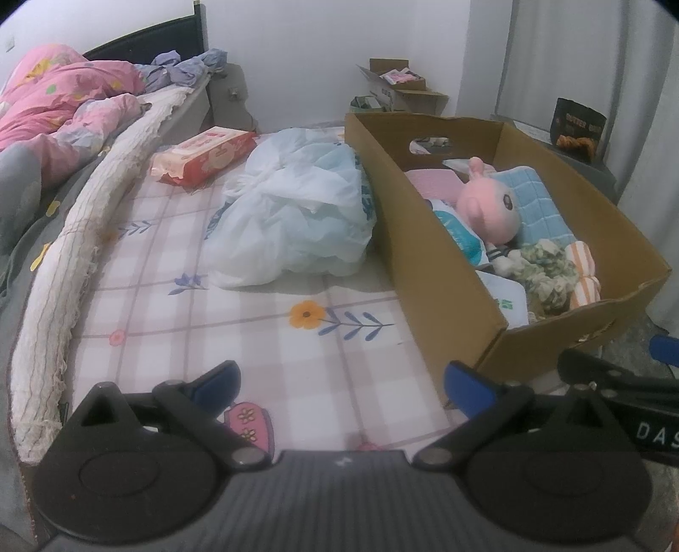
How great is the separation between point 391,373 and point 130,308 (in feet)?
0.963

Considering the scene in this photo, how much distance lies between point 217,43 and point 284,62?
0.445 m

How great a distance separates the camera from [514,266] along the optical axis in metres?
0.320

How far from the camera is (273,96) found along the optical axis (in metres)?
1.718

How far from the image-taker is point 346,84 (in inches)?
69.02

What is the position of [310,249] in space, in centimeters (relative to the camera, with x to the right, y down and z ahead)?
(-2.8, -3.5, 29.4)

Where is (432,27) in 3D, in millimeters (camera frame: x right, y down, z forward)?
(530, -1497, 1311)

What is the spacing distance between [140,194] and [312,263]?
401mm

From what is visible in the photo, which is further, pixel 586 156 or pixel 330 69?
pixel 330 69

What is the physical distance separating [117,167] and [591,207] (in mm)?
763

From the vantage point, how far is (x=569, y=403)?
74 mm

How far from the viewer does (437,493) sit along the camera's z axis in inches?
1.88

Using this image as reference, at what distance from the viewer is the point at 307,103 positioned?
5.928 ft

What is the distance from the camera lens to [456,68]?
1310 mm

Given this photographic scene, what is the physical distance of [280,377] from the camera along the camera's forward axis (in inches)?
10.52

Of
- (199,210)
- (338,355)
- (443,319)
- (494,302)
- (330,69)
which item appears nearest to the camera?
(494,302)

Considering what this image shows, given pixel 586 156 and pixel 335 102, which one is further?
pixel 335 102
